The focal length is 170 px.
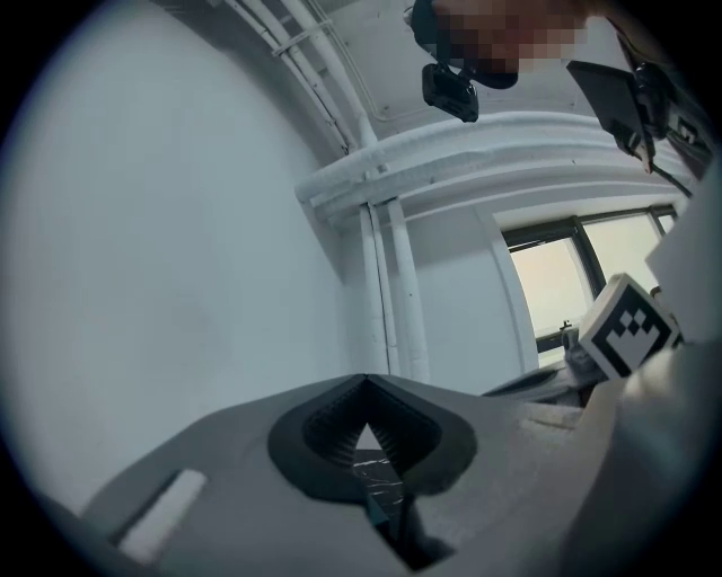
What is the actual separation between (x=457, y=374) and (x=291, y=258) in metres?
1.031

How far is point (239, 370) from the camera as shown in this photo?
44.3 centimetres

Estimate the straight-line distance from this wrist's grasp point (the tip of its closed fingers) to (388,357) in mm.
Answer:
710

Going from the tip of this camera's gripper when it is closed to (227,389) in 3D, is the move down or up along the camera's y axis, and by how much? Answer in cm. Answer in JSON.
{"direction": "down", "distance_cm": 24.4}

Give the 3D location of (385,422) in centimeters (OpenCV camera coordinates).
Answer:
(1.4, 7.9, 8.6)

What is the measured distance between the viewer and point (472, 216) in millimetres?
930

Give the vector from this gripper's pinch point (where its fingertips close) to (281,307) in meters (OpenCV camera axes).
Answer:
(-0.341, 0.018, 0.553)

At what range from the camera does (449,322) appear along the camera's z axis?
2.818 feet

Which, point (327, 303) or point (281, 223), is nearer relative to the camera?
point (281, 223)

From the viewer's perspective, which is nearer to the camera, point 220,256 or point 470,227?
point 220,256

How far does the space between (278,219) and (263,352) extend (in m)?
0.592

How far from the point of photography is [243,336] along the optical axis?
1.592ft

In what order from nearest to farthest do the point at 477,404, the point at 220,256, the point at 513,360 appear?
1. the point at 477,404
2. the point at 220,256
3. the point at 513,360

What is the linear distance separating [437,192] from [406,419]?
1279mm

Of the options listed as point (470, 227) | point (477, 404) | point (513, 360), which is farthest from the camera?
point (470, 227)

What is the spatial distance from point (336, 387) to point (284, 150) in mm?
1253

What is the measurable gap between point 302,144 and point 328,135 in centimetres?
45.6

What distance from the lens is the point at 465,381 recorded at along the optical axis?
2.459 ft

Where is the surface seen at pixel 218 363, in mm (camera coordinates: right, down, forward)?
(-419, 215, 387)

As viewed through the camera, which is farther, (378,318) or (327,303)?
(327,303)

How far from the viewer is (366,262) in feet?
3.050

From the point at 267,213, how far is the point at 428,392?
0.843 meters

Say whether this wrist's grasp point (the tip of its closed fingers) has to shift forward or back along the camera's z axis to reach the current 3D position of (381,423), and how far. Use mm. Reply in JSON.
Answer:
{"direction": "back", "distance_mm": 21}

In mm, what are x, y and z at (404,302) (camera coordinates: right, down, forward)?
(198, 60, 785)

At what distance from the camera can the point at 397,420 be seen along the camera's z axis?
0.076 meters

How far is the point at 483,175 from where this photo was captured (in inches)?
32.46

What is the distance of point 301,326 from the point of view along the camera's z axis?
2.443 ft
